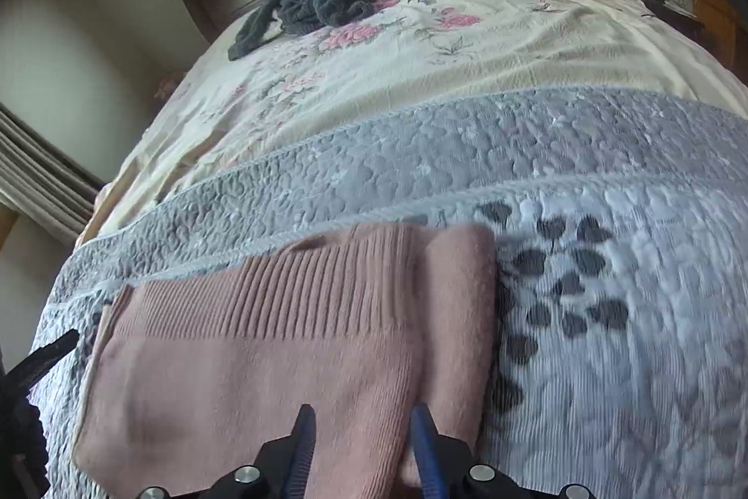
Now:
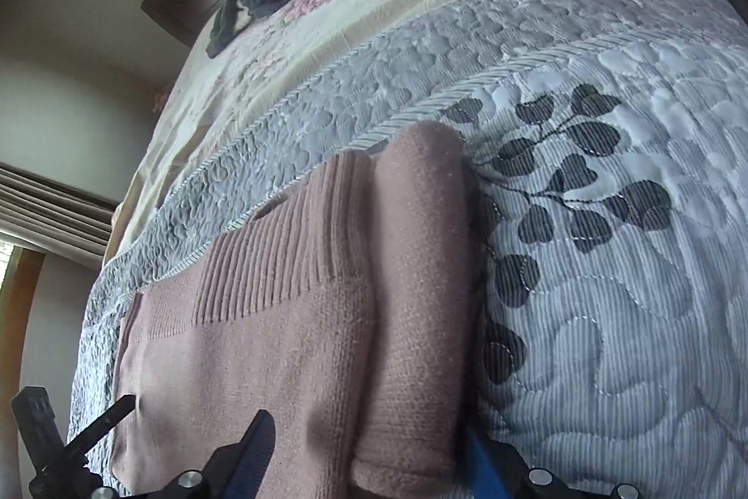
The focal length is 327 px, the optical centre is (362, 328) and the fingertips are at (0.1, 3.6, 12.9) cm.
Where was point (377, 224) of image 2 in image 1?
[428, 292]
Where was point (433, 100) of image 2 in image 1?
[472, 193]
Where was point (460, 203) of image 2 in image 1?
[492, 293]
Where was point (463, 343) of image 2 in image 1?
[484, 388]
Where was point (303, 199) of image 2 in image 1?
[357, 251]
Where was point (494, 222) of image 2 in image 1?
[509, 306]
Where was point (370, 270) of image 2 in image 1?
[420, 326]
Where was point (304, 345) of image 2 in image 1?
[364, 374]
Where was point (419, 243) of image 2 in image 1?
[465, 317]
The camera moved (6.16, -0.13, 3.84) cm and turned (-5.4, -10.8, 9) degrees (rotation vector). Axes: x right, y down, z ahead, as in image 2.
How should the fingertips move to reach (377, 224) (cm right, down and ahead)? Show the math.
Match in image 1: (428, 292)
Lens distortion: small
With the camera's turn undone = (428, 292) rotated by (5.4, 10.8, -9) degrees = (487, 242)
Disparity in x = 487 - 377 = 110 px
Pixels from centre = 487 - 362 = 125 px
Depth = (focal length · move right - pixels from centre · move ahead) / disparity = (327 · 6.16 - 125 · 3.84) / 110 = (2014.32 - 480) / 110 = 1534.32 / 110 = 13.9 cm
Right of the camera ≈ 0.7 cm
Down from the camera ≈ -4.6 cm
From the fingertips = (right, down, depth) - fingertips = (0.7, -4.6, 13.9) - (0.1, 3.6, 12.9) = (0.6, -8.2, 1.0) cm
Would the fingertips close on that exact spot? no
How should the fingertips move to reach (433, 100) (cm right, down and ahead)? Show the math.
Match in image 1: (472, 193)
Lens distortion: large, but it has little effect on this depth
With the camera's turn undone = (472, 193) rotated by (5.4, 10.8, -9) degrees = (525, 119)
Disparity in x = 525 - 433 = 92 px
Pixels from centre = 525 - 362 = 163 px
Depth = (focal length · move right - pixels from centre · move ahead) / disparity = (327 · 6.16 - 163 · 3.84) / 92 = (2014.32 - 625.92) / 92 = 1388.4 / 92 = 15.1 cm
Right of the camera ≈ 4.1 cm
Down from the camera ≈ -13.2 cm
From the fingertips = (right, down, depth) - fingertips = (4.1, -13.2, 15.1) - (0.1, 3.6, 12.9) = (4.0, -16.8, 2.2) cm
Would the fingertips close on that exact spot? no
